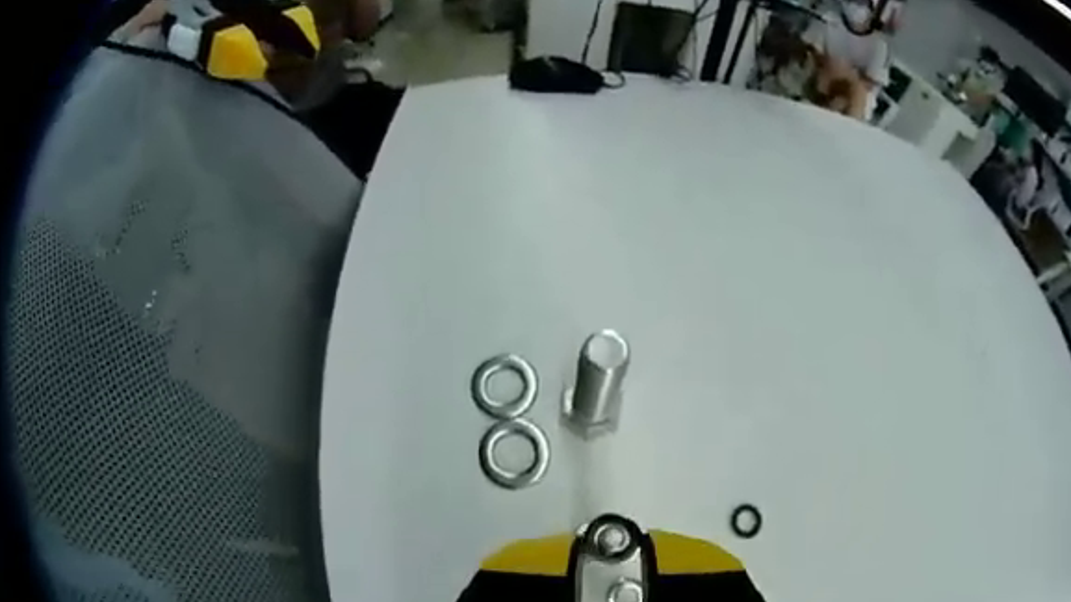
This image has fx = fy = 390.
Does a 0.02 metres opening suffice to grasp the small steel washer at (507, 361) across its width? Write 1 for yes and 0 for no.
0
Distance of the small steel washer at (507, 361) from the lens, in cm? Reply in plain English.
Relative to the camera, the small steel washer at (507, 361) sits at a depth of 21.6 centimetres.
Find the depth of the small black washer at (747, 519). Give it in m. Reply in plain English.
Measured from the camera, the small black washer at (747, 519) is 0.188 metres away.
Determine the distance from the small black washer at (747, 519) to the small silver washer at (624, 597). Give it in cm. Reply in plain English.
A string stretched from the small black washer at (747, 519) to the small silver washer at (624, 597) would measure 7.7 centimetres.
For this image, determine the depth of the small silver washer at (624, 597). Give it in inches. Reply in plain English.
From the lens, the small silver washer at (624, 597) is about 6.5 inches away.
